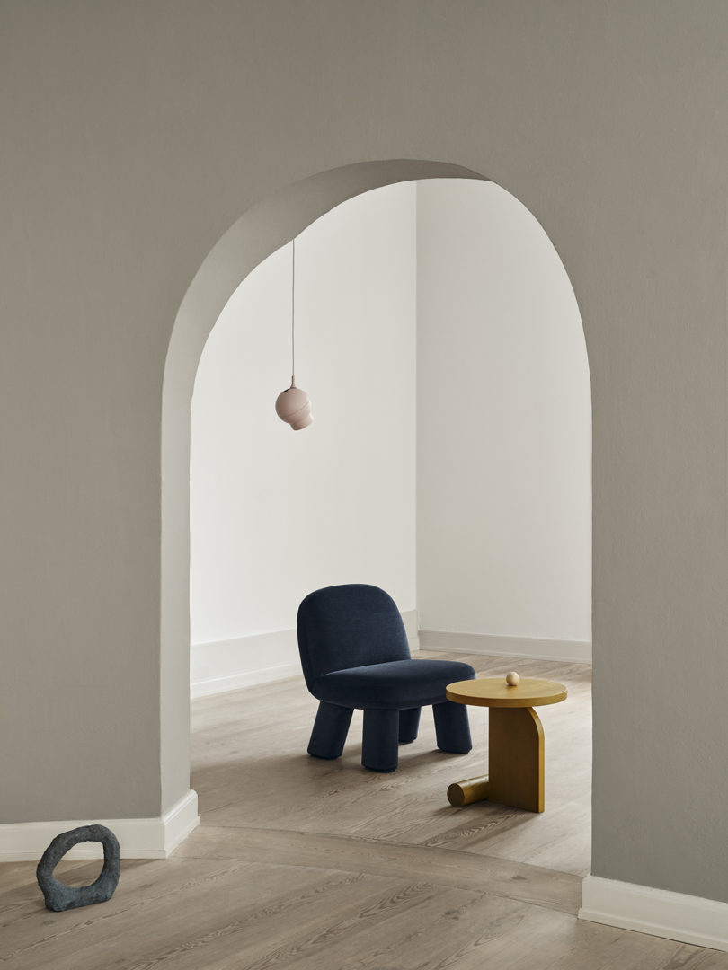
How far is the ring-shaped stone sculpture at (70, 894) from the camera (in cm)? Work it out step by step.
Endpoints: (78, 827), (78, 908)
True size ≈ 24.4 cm
Apparent size = 908 − 827 = 81 px
Focal length ≈ 1010 px
Distance from the camera = focal length × true size / apparent size = 1010 × 24.4 / 81 = 304.2 cm
